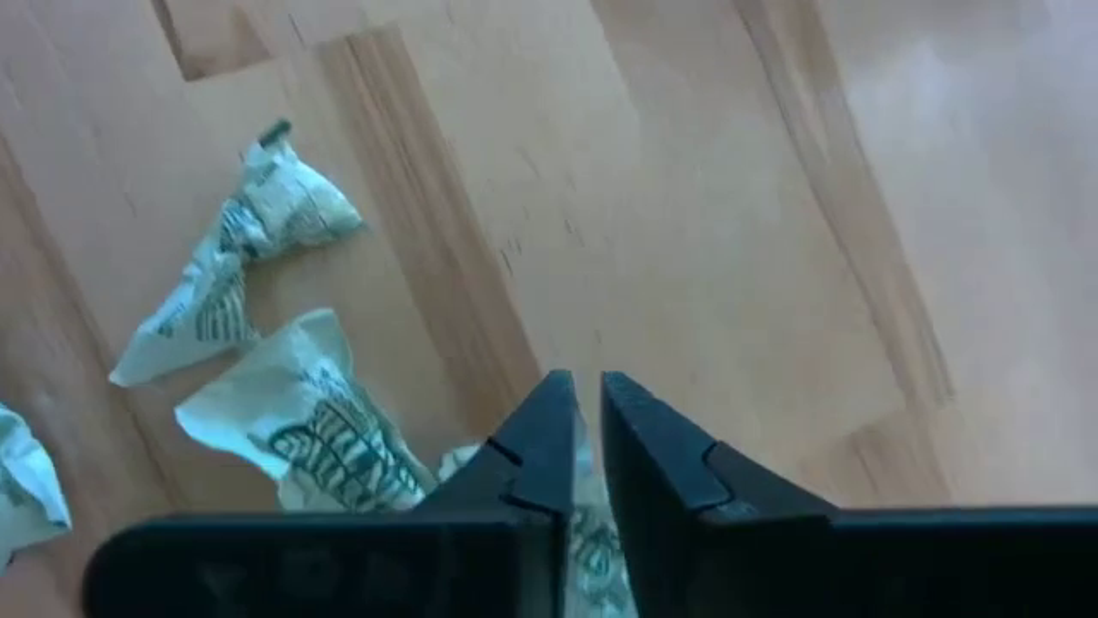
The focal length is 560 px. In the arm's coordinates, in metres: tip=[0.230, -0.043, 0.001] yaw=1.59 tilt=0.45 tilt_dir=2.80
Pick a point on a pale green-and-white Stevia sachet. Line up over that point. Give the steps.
Pale green-and-white Stevia sachet: at (287, 212)
Where the gripper would land: (581, 394)
Offset right in the image ≈ -0.057 m
Offset up in the image ≈ 0.034 m
Image right, in the arm's axes = (cos(yaw), sin(yaw)) = (cos(1.59), sin(1.59)) = (-0.019, 1.000)
Image up, in the arm's axes = (-sin(yaw), cos(yaw)) = (-1.000, -0.019)
Move = offset right × image right + offset up × image up = -0.057 × (-0.019, 1.000) + 0.034 × (-1.000, -0.019) = (-0.033, -0.058) m
Goal = tip + move = (0.230, -0.043) + (-0.033, -0.058) = (0.197, -0.101) m
Length of the move = √((-0.033)² + (-0.058)²) = 0.067 m
Lined up already (within 0.02 m)? 0.067 ≥ 0.02, so no
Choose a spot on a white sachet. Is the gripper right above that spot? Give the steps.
White sachet: at (287, 412)
Where the gripper would land: (581, 394)
Offset right in the image ≈ -0.058 m
Offset up in the image ≈ -0.002 m
Image right, in the arm's axes = (cos(yaw), sin(yaw)) = (cos(1.59), sin(1.59)) = (-0.019, 1.000)
Image up, in the arm's axes = (-sin(yaw), cos(yaw)) = (-1.000, -0.019)
Move = offset right × image right + offset up × image up = -0.058 × (-0.019, 1.000) + (-0.002) × (-1.000, -0.019) = (0.003, -0.058) m
Goal = tip + move = (0.230, -0.043) + (0.003, -0.058) = (0.233, -0.101) m
Length of the move = √(0.003² + (-0.058)²) = 0.058 m
Lined up (within 0.02 m)? 0.058 ≥ 0.02, so no
